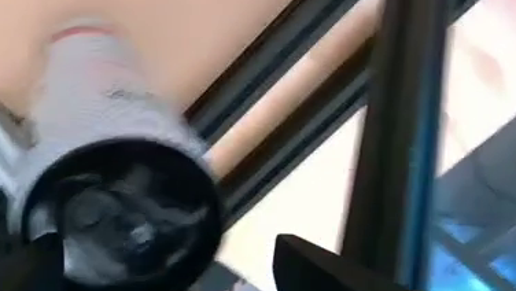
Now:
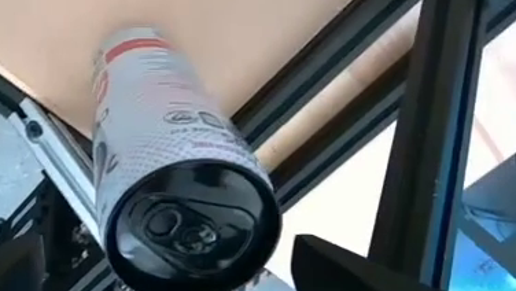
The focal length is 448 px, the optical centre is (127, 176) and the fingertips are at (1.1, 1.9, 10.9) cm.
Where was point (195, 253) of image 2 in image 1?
[131, 252]
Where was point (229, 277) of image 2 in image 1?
[171, 280]
